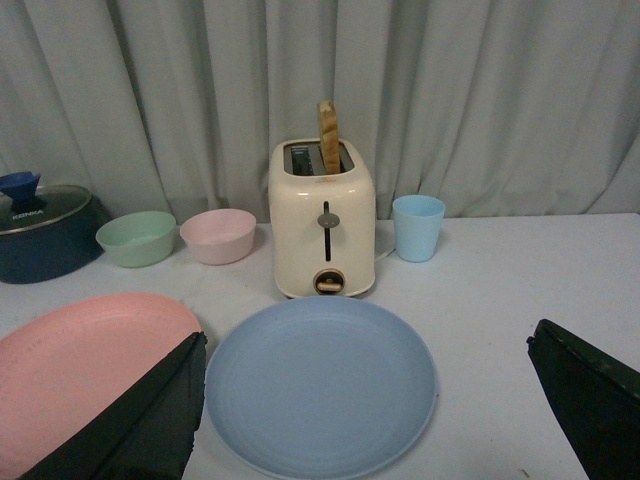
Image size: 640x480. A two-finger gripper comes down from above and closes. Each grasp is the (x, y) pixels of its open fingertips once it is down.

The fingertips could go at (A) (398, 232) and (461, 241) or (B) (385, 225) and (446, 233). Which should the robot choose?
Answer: B

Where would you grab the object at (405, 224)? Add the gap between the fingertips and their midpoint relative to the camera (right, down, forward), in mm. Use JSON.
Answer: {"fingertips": [[390, 229], [447, 230]], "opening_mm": 84, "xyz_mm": [145, -23, 590]}

